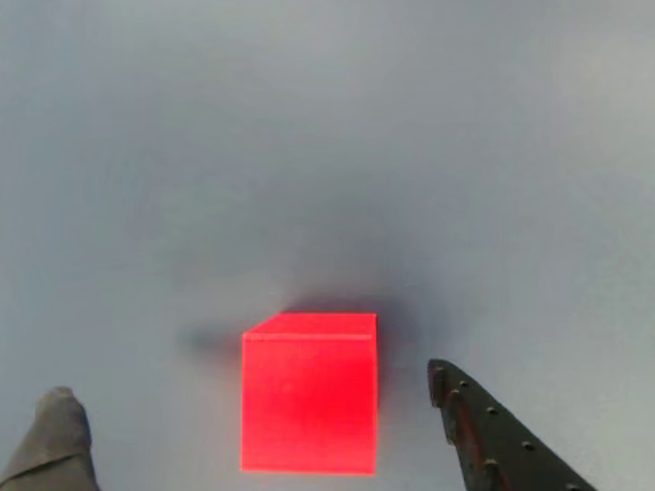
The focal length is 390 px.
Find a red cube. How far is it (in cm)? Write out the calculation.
Position in the image: (308, 362)
Opposite edges: (243, 394), (376, 394)
Size in the image = 376 − 243 = 133 px
Real size ≈ 3.5 cm
Distance from the camera = focal length × real size ÷ size in the image = 390 × 3.5 ÷ 133 = 10.3 cm
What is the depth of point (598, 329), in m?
0.142
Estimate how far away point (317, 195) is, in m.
0.143
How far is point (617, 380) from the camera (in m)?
0.142
